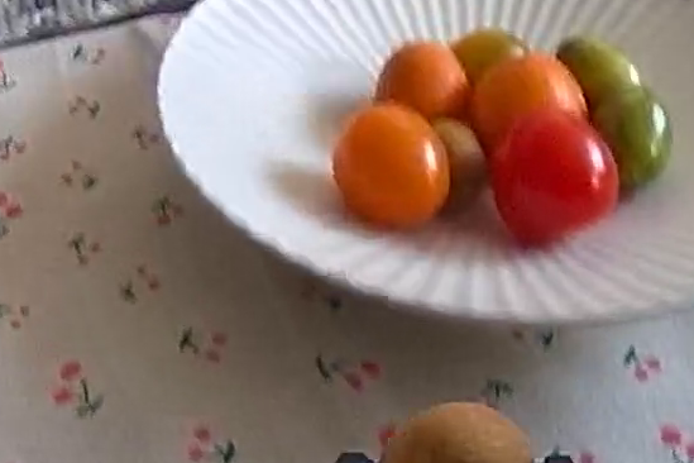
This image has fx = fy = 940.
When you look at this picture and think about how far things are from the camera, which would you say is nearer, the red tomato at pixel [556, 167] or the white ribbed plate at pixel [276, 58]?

the red tomato

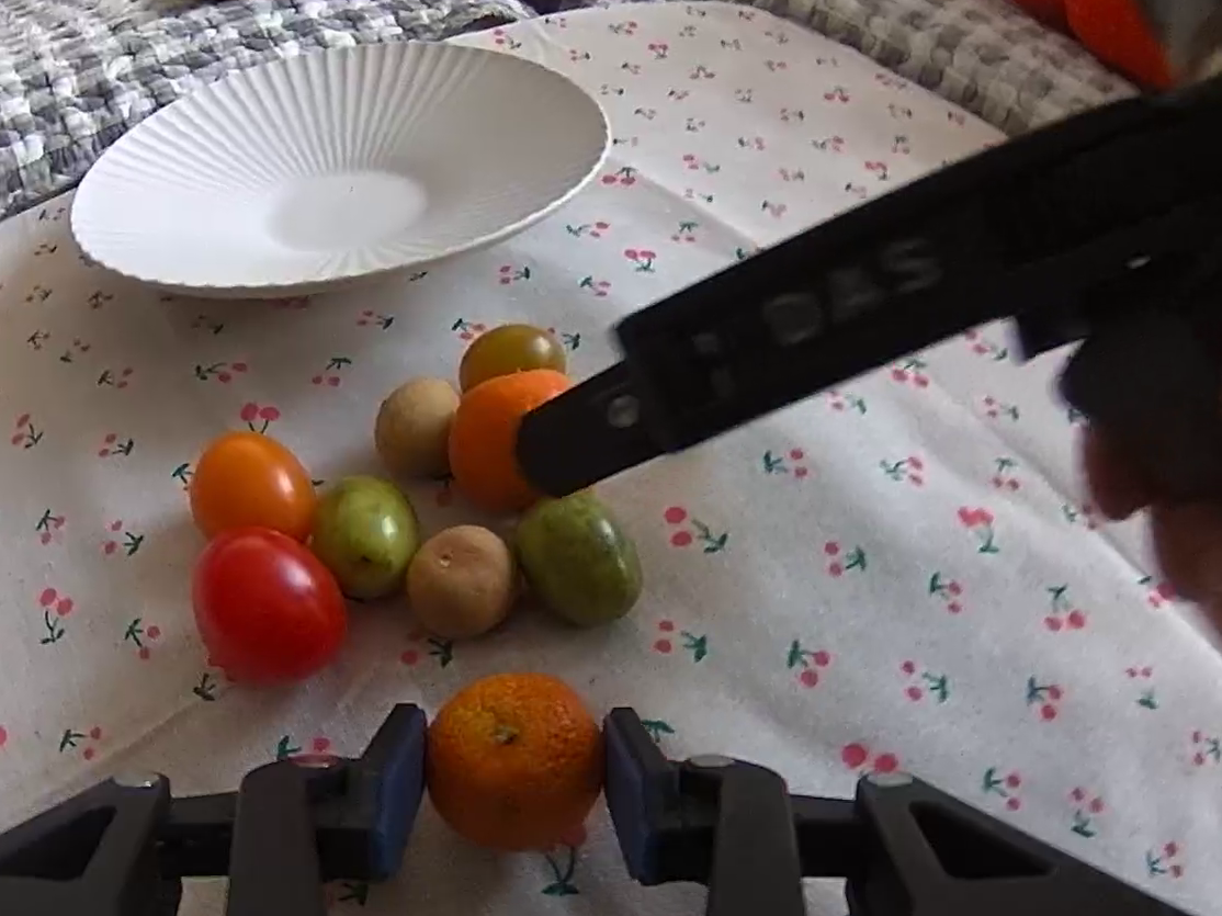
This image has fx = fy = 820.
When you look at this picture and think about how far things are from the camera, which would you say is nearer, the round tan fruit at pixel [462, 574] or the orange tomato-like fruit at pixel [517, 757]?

the orange tomato-like fruit

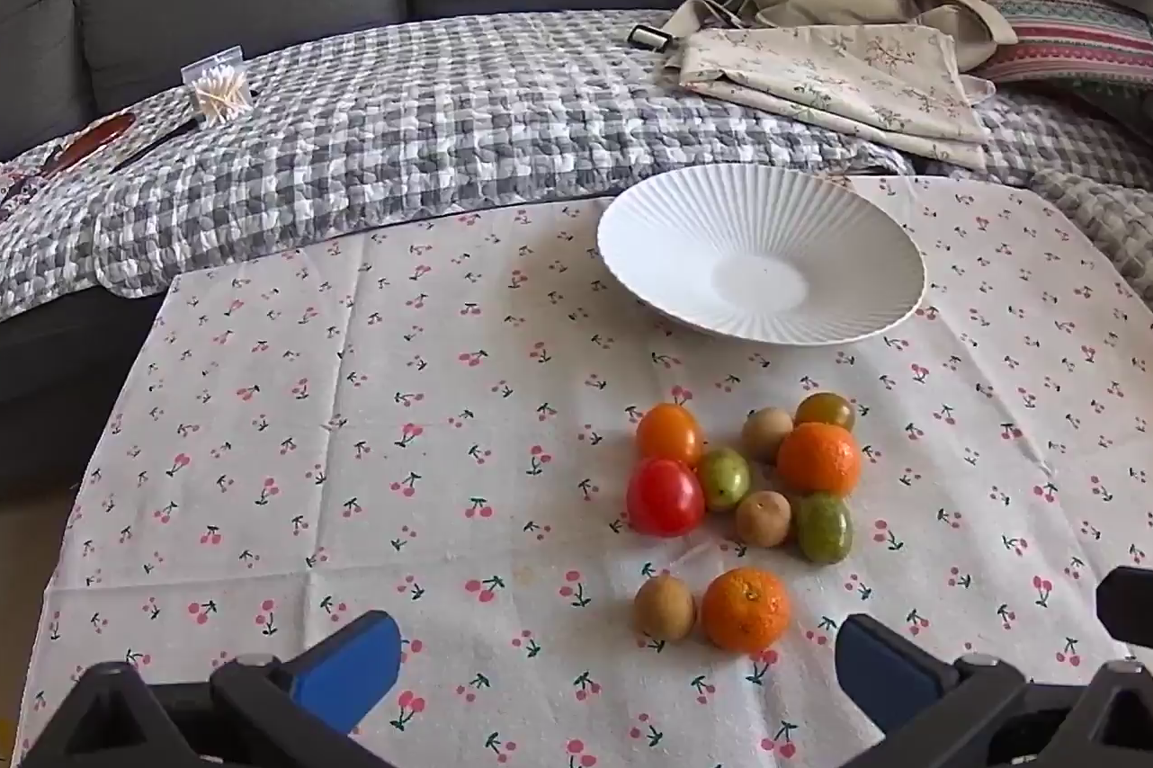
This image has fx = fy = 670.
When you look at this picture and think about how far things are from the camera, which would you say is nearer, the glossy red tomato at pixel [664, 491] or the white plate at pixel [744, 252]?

the glossy red tomato

